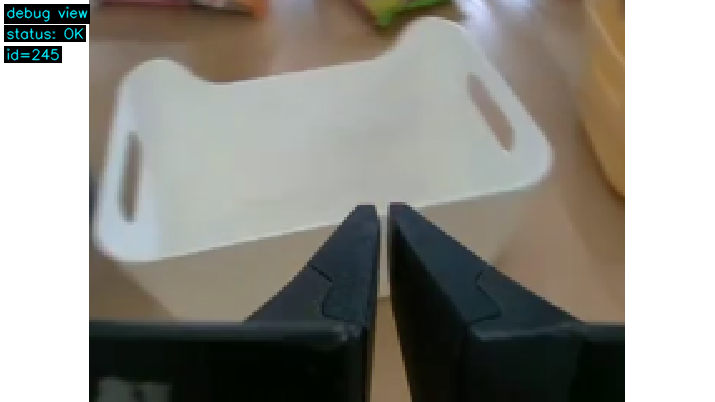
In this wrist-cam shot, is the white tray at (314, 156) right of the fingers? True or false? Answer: False
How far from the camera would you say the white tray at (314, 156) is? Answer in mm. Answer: Approximately 319 millimeters
